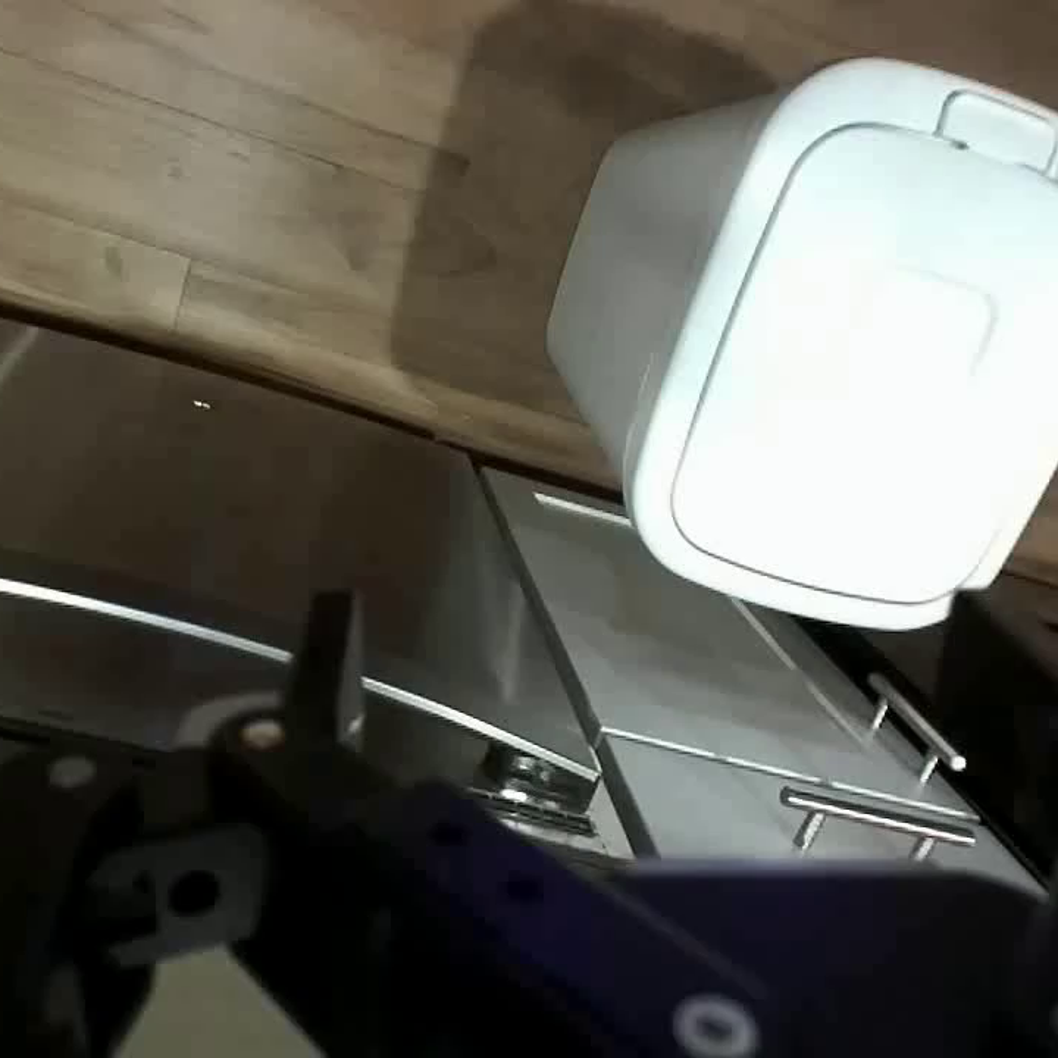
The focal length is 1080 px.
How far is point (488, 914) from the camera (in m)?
0.083
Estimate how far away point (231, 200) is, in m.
1.248
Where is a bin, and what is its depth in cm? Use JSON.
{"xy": [648, 274], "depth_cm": 90.4}
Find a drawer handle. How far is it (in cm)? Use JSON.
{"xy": [877, 817], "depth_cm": 78.9}
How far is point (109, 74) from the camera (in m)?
1.189
